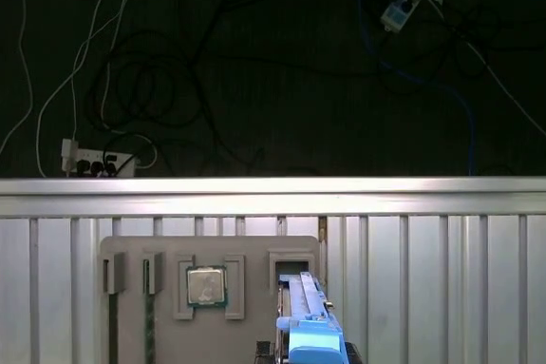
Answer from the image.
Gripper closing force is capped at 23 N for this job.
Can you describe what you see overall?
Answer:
A grey holder sits on a ribbed, silvery metal surface, with a square metal-topped chip resting in it. A light blue mechanism reaches in from the bottom edge. Beyond the metal surface is a dark area with loose cables and white electrical outlets.
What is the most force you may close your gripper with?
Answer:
23 N
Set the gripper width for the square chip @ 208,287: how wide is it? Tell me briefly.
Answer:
Maybe 3.6 cm.
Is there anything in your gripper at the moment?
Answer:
I can't see anything clearly held in my gripper, though its tips are partly cut off at the bottom of the view.
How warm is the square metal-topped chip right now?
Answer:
I can't tell its temperature from a photo.
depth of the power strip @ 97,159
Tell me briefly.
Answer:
Depth: 116.4 cm.
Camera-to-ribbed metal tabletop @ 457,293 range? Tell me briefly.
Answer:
Around 37.0 cm.
